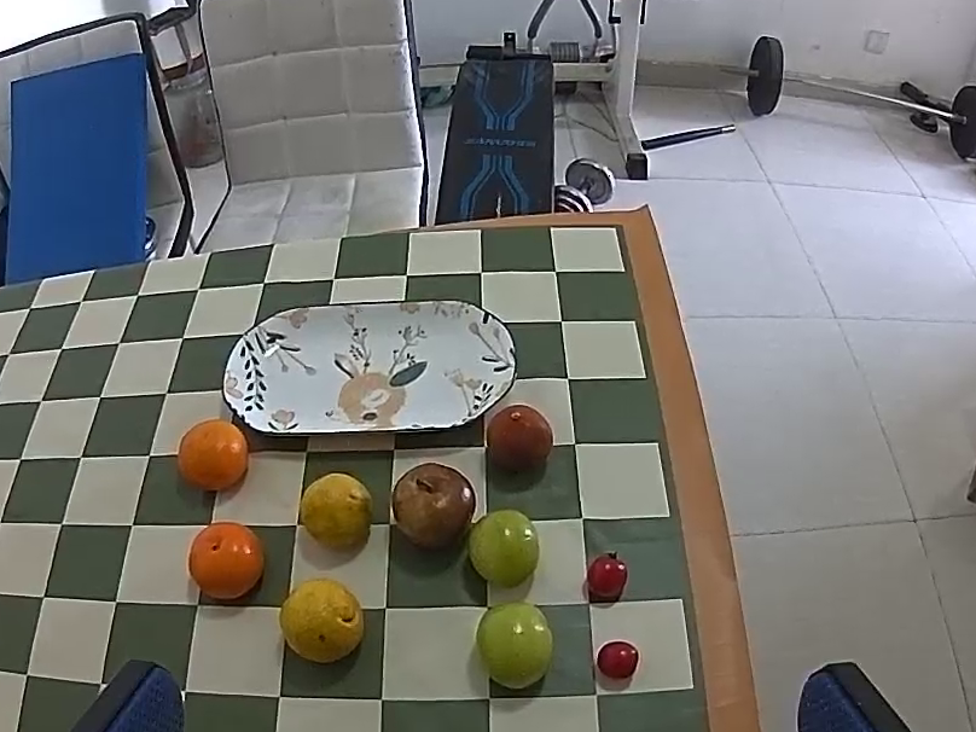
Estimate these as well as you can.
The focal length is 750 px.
- The brown apple at (430, 498): how wide in cm? A rough figure will do.
- That'd be about 6 centimeters.
- distance from the patterned oval plate at (430, 361) to the brown apple at (430, 498) in cm? A rough figure will do.
- 18 centimeters or so.
- Whats the length of the patterned oval plate
[cm] A rough figure will do.
- About 27 centimeters, I think.
- Depth to the brown apple at (430, 498), please. [cm] A rough figure will do.
- Somewhere near 55 centimeters.
- How far back from the lens is the patterned oval plate in cm? A rough figure will do.
- Depth: 69 centimeters.
